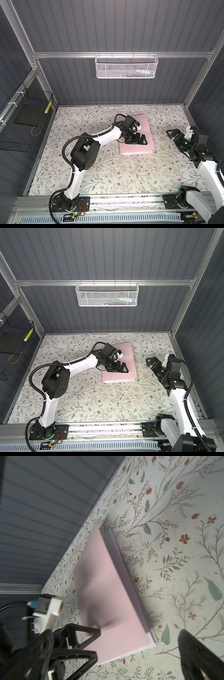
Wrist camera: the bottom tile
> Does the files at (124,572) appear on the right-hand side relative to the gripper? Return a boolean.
True
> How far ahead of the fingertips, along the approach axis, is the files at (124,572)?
21.9 centimeters more.
